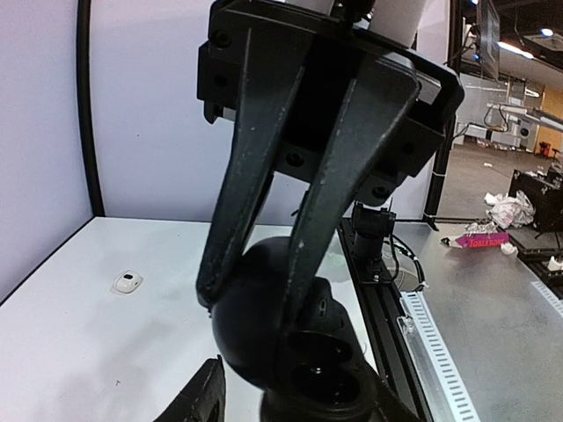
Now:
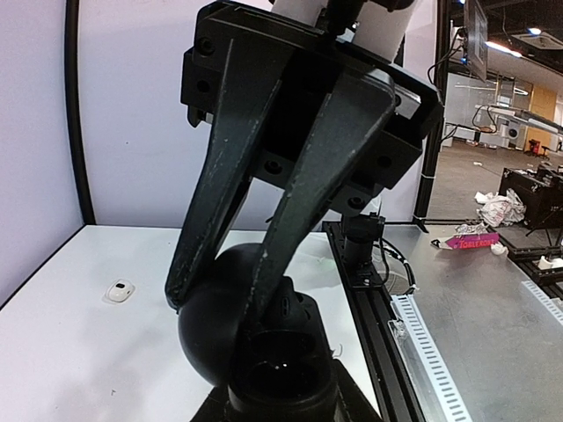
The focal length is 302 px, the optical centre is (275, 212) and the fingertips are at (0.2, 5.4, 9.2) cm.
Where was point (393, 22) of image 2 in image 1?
[409, 8]
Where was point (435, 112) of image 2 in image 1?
[455, 97]
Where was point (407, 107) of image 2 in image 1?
[428, 93]
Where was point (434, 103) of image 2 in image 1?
[454, 87]
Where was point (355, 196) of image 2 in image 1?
[379, 185]
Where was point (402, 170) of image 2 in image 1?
[425, 158]
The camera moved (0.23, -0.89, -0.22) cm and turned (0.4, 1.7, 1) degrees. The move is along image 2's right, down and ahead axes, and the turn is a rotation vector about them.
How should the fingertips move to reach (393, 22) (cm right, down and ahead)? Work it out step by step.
Same point in image 1: (409, 8)
Lens distortion: too large to triangulate
Estimated depth ≈ 9.0 cm
Right of the camera ≈ 4.4 cm
Down from the camera ≈ -7.0 cm
From the fingertips = (right, down, depth) - fingertips = (4.4, -7.0, 9.0) - (0.2, 5.4, 9.2) = (4.2, -12.4, -0.2) cm
If I closed now, would that point be between the fingertips? no
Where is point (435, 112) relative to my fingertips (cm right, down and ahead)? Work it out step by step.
Same point in image 1: (455, 97)
Lens distortion: too large to triangulate
Estimated depth ≈ 10.1 cm
Right of the camera ≈ 6.2 cm
Down from the camera ≈ -3.9 cm
From the fingertips = (right, down, depth) - fingertips = (6.2, -3.9, 10.1) - (0.2, 5.4, 9.2) = (6.0, -9.3, 0.9) cm
If I closed now, would that point be between the fingertips? no
